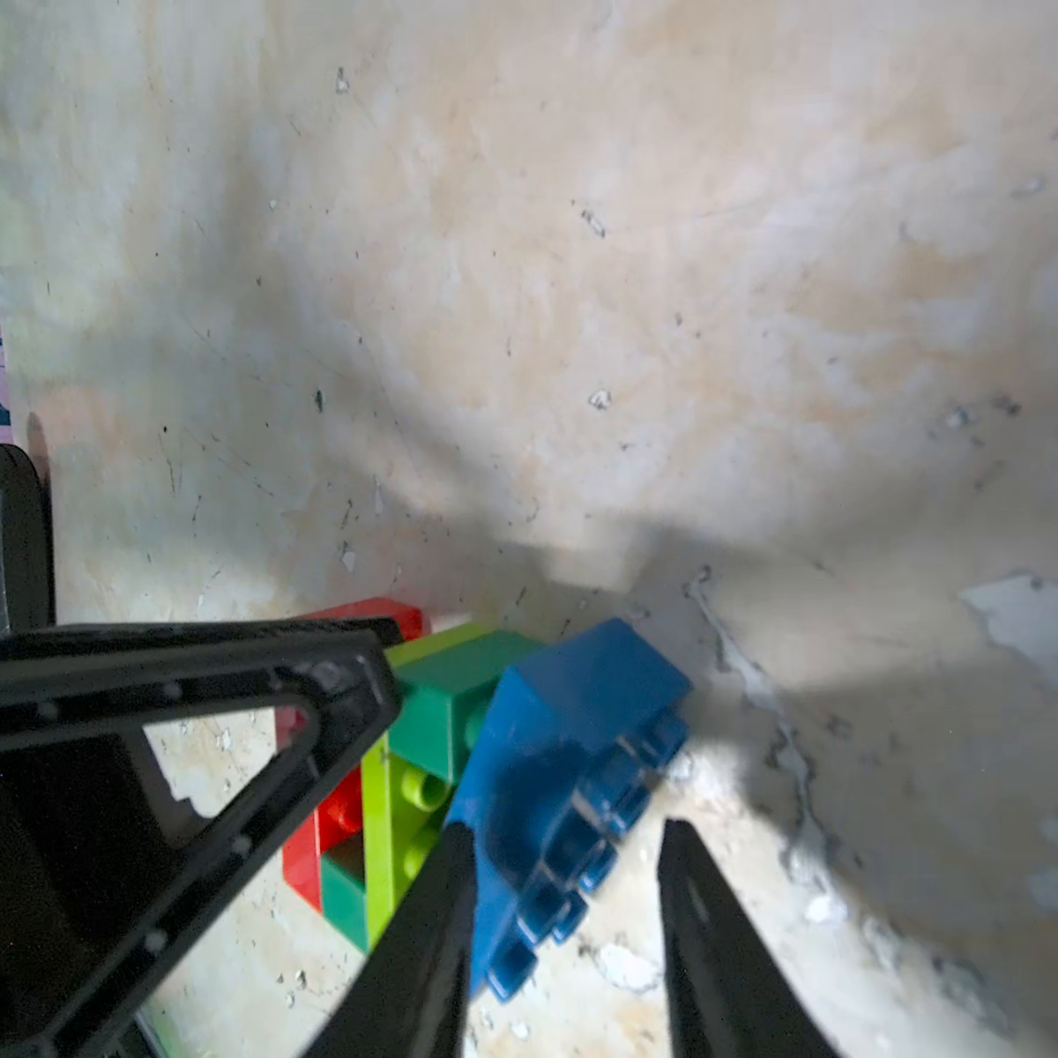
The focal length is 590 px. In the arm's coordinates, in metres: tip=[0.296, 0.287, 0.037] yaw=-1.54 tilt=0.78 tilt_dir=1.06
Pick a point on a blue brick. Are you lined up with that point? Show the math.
Blue brick: pixel (573, 725)
Going straight down, the gripper lands at: (551, 853)
Gap right in the image: about 0.005 m
Gap up in the image: about 0.021 m
Image right, in the arm's axes = (cos(yaw), sin(yaw)) = (cos(-1.54), sin(-1.54)) = (0.031, -1.000)
Image up, in the arm's axes = (-sin(yaw), cos(yaw)) = (1.000, 0.031)
Move = gap right * image right + gap up * image up = 0.005 * (0.031, -1.000) + 0.021 * (1.000, 0.031) = (0.021, -0.004) m
Target = tip + move = (0.296, 0.287) + (0.021, -0.004) = (0.317, 0.283) m
Distance to move = sqrt(0.021^2 + (-0.004)^2) = 0.021 m
Lined up (within 0.02 m)? 0.021 >= 0.02, so no
